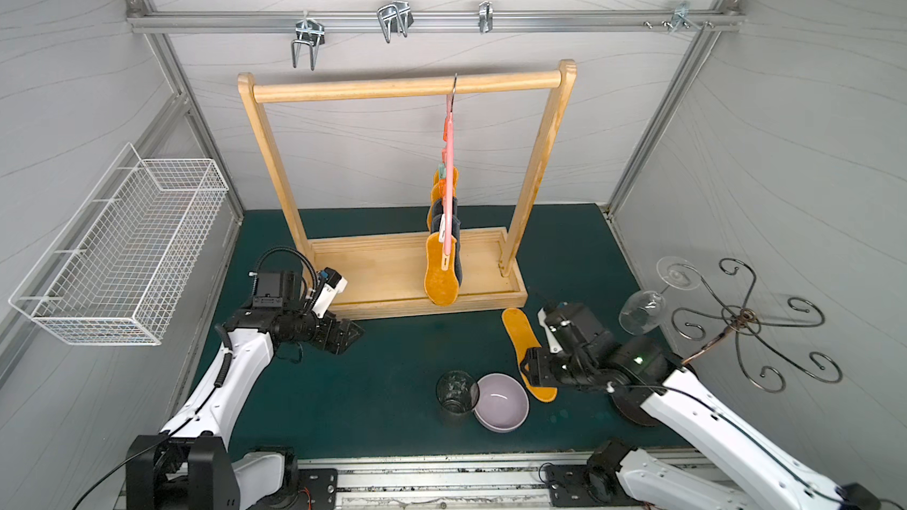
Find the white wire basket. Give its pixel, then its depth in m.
(155, 218), 0.776 m
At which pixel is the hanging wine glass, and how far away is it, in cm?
(678, 272), 68.0 cm
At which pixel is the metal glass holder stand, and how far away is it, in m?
(743, 320), 0.631 m
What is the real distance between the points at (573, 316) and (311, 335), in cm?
45.4
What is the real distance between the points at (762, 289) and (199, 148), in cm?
131.7
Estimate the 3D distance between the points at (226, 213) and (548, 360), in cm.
103.4
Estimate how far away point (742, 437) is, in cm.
44.6
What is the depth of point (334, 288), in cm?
76.1
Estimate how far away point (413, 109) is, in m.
1.004
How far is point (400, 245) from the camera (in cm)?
110.8
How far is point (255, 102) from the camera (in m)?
0.629
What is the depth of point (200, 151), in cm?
105.4
